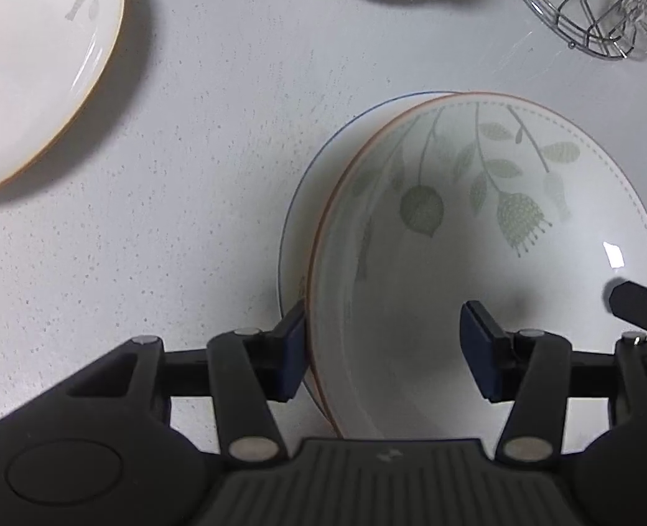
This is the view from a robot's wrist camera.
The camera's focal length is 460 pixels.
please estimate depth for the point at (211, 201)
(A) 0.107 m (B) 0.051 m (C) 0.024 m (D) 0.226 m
D
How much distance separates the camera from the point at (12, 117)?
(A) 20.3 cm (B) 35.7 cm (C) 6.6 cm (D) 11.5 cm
A
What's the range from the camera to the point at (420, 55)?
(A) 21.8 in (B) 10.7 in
B
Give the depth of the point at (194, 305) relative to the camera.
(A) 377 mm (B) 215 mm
B
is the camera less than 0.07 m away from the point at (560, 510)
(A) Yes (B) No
A
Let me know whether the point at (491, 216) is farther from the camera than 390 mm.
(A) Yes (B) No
B
